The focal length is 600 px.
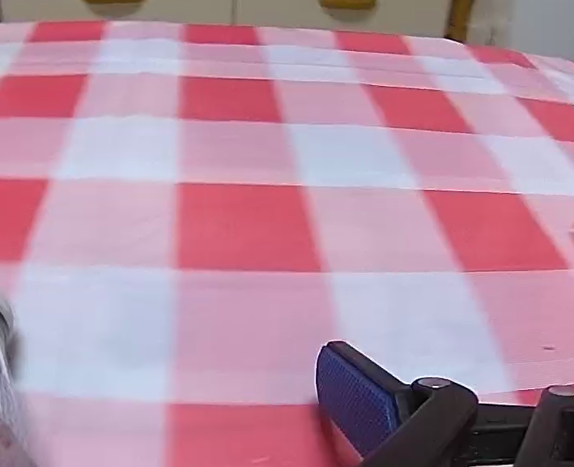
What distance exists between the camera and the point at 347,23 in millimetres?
1190

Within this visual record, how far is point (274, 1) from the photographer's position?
113.6 centimetres

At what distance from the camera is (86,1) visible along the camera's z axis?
105.7cm

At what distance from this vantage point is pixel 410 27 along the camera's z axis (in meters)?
1.22
